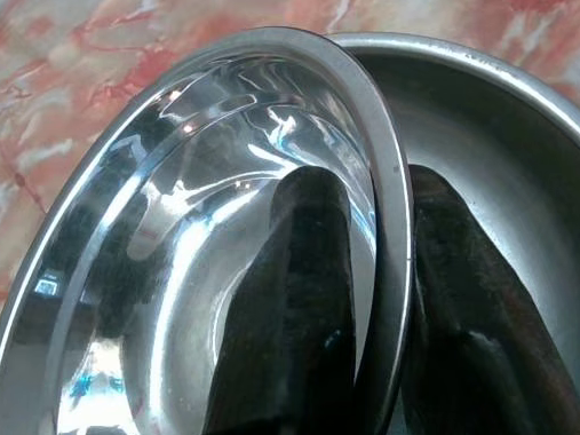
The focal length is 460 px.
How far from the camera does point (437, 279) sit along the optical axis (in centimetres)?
6.1

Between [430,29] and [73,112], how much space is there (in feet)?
0.648

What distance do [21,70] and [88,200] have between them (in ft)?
0.635

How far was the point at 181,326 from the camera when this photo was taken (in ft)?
0.526

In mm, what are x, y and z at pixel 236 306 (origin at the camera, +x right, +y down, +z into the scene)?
(-7, 12, 64)

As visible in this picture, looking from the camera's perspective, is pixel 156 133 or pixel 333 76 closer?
pixel 333 76

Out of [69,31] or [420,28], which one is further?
[69,31]

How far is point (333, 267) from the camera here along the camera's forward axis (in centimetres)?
6.3

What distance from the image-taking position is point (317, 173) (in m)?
0.080

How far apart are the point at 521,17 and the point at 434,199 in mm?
130

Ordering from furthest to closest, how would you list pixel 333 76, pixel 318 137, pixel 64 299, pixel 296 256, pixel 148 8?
pixel 148 8
pixel 64 299
pixel 318 137
pixel 333 76
pixel 296 256

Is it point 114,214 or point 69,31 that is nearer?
point 114,214

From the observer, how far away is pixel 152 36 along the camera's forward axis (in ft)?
0.866

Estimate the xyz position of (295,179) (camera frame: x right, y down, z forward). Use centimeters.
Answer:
(0.1, -0.7, 8.1)

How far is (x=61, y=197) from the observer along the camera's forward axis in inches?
6.93

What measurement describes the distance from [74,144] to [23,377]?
131 millimetres

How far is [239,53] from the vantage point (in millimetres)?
128

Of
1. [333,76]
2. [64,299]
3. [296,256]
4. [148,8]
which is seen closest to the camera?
[296,256]

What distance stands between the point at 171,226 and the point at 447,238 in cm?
12.4

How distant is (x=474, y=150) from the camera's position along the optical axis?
0.470 ft

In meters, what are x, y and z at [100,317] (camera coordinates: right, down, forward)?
(-0.067, 0.035, 0.170)

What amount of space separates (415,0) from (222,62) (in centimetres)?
10.1

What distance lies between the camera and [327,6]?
210 millimetres
